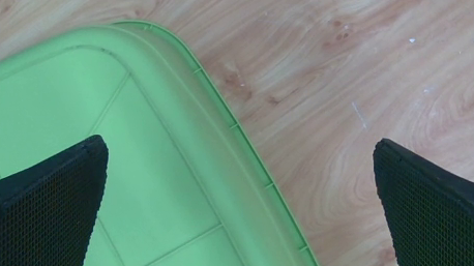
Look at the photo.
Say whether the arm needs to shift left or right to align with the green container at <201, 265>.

Pretty sure it's left.

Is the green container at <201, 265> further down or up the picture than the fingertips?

The green container at <201, 265> is further down in the picture.

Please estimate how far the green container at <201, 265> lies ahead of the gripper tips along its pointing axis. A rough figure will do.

About 5 mm, forward only.

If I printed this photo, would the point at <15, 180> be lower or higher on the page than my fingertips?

The point at <15, 180> is lower in the photo.

